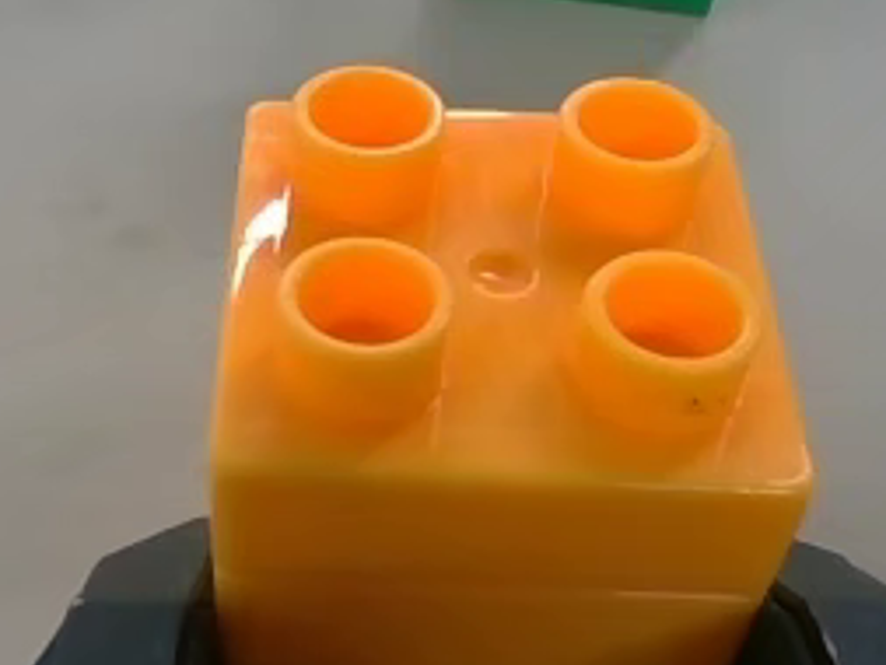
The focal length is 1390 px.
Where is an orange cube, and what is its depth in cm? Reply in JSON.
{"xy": [509, 453], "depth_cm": 7.6}
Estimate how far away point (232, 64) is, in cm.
15.4
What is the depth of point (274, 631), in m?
0.084
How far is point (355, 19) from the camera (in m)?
0.160
